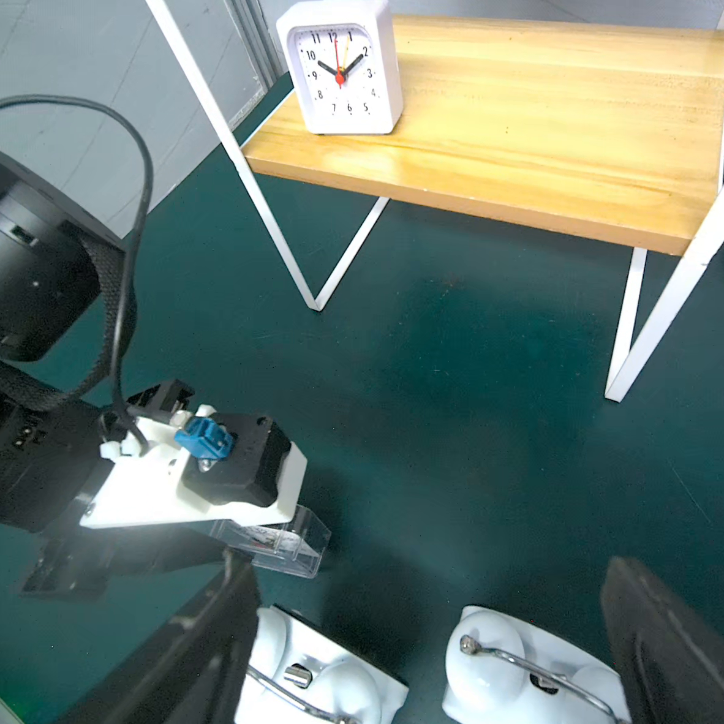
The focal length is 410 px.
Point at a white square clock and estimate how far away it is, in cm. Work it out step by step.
Position in the image: (334, 33)
Edge pixels: (290, 74), (396, 60)
Size in pixels = √((396 − 290)² + (74 − 60)²) = 107 px
True size ≈ 6.4 cm
Distance from the camera = focal length × true size / size in pixels = 410 × 6.4 / 107 = 24.5 cm
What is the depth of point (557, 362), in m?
0.367
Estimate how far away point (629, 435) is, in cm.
32.7
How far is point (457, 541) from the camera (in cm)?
29.9
